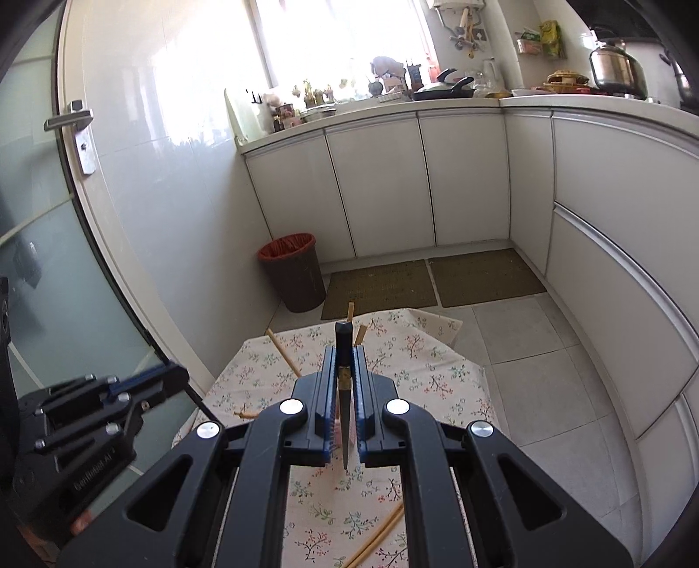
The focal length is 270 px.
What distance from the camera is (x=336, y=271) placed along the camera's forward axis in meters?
1.440

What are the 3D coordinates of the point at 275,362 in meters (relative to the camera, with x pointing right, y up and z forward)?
(-0.169, -0.178, 0.620)

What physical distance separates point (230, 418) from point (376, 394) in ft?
1.797

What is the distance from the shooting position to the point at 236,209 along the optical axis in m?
1.040

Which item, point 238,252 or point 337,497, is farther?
point 238,252

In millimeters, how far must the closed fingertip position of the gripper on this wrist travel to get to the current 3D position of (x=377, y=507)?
342

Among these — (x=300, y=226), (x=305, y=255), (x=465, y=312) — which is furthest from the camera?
(x=300, y=226)

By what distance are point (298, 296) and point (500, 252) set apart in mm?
1044

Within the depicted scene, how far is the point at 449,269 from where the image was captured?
122.8 cm

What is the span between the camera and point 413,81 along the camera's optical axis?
3.980ft

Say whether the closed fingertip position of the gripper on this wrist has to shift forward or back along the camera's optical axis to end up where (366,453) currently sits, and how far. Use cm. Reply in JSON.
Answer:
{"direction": "back", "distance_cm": 6.4}

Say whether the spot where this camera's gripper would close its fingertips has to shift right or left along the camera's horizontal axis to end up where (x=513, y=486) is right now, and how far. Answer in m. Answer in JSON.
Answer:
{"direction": "right", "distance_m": 0.044}

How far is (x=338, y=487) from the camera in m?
0.345

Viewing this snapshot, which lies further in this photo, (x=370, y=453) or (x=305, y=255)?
(x=305, y=255)

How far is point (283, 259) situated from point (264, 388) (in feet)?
2.010

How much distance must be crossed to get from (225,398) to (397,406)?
0.606m

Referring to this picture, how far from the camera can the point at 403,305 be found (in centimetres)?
110.2

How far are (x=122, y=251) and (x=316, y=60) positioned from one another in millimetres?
1668

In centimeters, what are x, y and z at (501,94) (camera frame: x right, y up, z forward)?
(81.3, 100.9, 94.5)

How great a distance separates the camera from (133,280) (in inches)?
16.87

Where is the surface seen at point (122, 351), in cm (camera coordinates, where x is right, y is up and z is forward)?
(-44.4, -12.6, 39.1)

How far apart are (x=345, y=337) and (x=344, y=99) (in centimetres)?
175.9

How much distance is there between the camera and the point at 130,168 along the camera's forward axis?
49.9 centimetres

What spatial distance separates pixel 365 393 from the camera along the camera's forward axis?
0.087 meters

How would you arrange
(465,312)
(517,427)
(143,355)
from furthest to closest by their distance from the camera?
(465,312) → (517,427) → (143,355)

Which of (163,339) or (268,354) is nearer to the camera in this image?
(163,339)

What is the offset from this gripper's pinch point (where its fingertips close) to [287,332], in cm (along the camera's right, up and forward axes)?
(-15.3, -7.9, 56.4)
